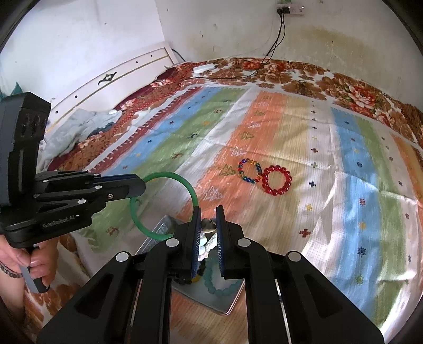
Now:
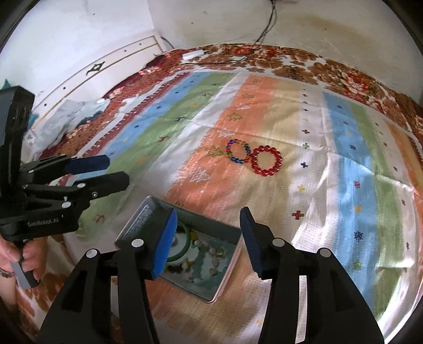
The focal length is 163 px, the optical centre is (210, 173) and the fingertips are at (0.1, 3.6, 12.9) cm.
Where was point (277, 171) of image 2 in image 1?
[287, 190]
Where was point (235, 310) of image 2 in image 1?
[244, 321]
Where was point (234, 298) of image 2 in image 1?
[243, 311]
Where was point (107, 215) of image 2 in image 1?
[121, 228]
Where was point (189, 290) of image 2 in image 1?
[202, 302]
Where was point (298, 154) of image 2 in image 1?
[306, 173]
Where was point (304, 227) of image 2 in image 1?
[311, 245]
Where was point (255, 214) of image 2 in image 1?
[265, 232]
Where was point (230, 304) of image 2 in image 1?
[239, 315]
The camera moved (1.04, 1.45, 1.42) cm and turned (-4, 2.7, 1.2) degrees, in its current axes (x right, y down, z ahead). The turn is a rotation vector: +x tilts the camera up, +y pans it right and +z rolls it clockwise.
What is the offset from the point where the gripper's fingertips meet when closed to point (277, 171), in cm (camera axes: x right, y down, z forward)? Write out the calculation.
Same point in image 1: (287, 190)
Lens distortion: small
Without the rotation = (287, 190) rotated by (4, -2.7, -1.2) degrees = (278, 177)
Shift in y = 177 − 171 = 6 px, too small to triangulate
Depth by eye ≈ 29.2 cm
Right of the camera ≈ 12.8 cm
Down from the camera ≈ -0.4 cm
From the fingertips = (right, down, depth) − fingertips = (12.8, -0.4, 29.2) − (0.1, 3.6, 12.9) = (12.7, -4.0, 16.3) cm
Between the fingers? no
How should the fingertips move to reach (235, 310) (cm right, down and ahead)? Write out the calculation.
Same point in image 1: (244, 321)
Lens distortion: too large to triangulate
Depth by eye ≈ 15.2 cm
Right of the camera ≈ 3.2 cm
Down from the camera ≈ 17.7 cm
From the fingertips = (right, down, depth) − fingertips = (3.2, 17.7, 15.2) − (0.1, 3.6, 12.9) = (3.1, 14.1, 2.3) cm
Between the fingers? no
